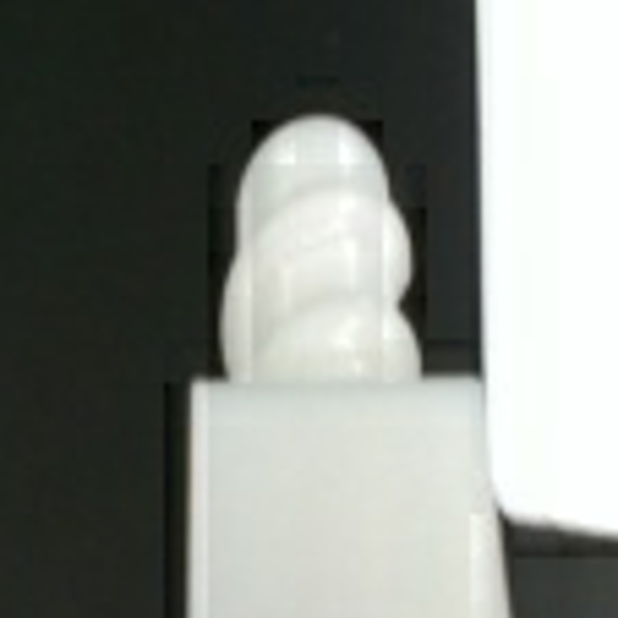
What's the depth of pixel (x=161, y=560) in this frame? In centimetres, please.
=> Approx. 20.6 cm
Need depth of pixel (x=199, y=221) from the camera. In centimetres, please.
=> Approx. 23.1 cm
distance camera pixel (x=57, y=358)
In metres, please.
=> Approx. 0.217 m
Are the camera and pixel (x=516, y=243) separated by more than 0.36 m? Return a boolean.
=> False
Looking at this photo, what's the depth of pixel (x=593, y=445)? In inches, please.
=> Approx. 8.9 in
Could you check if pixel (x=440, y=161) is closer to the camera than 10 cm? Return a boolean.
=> False
